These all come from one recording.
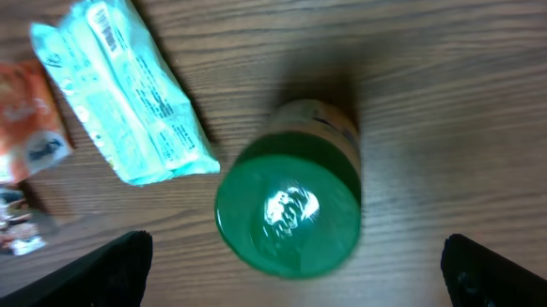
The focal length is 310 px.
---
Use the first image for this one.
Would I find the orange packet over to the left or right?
Left
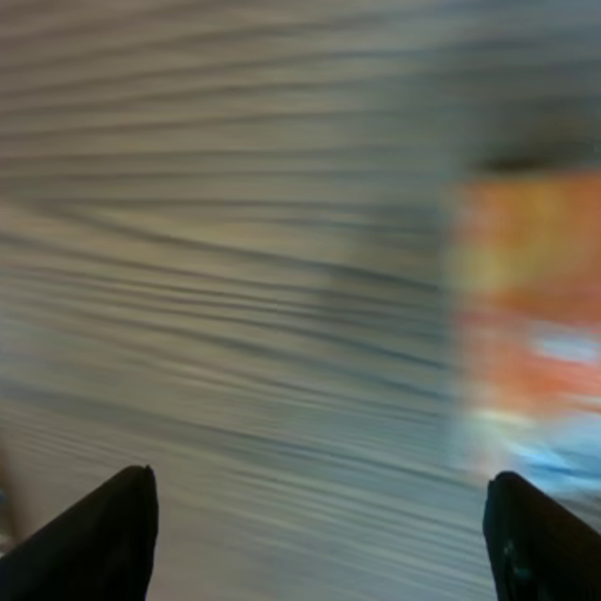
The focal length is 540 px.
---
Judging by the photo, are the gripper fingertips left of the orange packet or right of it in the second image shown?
Left
